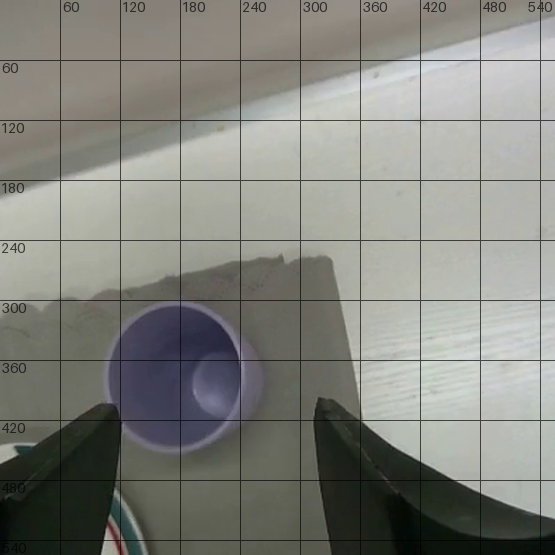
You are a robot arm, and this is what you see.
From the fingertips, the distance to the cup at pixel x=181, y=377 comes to 9.1 inches.
